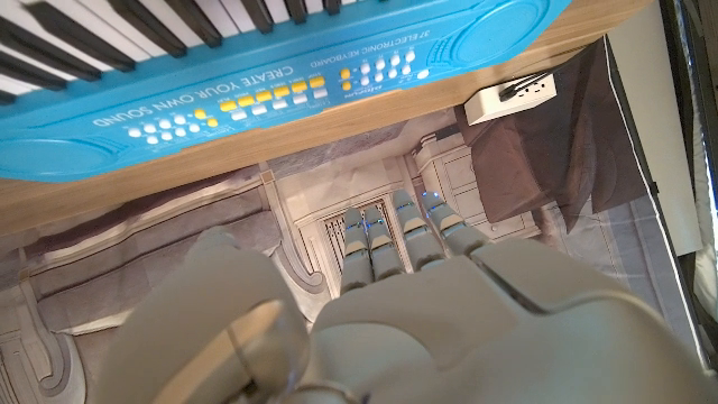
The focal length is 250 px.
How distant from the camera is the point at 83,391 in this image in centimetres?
58.5

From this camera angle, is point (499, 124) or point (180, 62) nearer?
point (180, 62)

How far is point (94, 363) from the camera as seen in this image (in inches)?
23.00

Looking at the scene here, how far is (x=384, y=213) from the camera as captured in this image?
0.54 metres

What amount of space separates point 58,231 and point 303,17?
2.455 ft

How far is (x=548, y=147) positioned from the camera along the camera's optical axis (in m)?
0.54

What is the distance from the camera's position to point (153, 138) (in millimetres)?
183

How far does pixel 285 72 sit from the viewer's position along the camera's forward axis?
160 millimetres

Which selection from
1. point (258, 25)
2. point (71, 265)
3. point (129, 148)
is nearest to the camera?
point (258, 25)

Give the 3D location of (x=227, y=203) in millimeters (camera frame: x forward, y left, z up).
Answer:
(550, 281, 12)

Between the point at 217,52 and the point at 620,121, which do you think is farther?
the point at 620,121

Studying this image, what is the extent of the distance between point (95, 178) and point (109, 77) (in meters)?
0.33

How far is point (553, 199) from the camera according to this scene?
55.6 centimetres

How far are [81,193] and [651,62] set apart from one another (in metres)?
1.14

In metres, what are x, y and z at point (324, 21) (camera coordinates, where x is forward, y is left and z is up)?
(0.139, 0.017, 0.096)

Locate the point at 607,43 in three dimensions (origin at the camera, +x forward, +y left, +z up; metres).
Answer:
(0.526, -0.532, 0.322)

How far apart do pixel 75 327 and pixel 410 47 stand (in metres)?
0.86

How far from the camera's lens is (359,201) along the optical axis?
54.3 cm

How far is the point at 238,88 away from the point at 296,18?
5.6 cm

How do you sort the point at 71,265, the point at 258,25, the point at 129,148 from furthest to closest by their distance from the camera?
the point at 71,265 > the point at 129,148 > the point at 258,25

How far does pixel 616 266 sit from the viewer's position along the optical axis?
573 millimetres

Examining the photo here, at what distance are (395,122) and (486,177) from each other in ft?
0.74

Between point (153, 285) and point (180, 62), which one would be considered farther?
point (153, 285)
